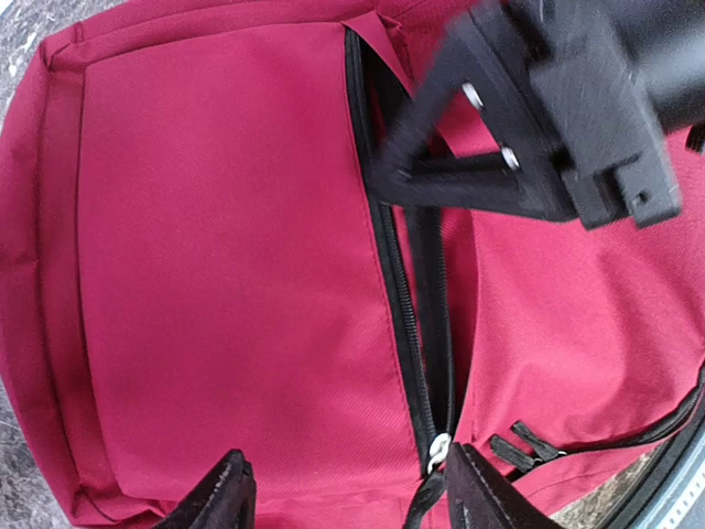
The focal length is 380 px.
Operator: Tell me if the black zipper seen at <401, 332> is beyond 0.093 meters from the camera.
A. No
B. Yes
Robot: B. Yes
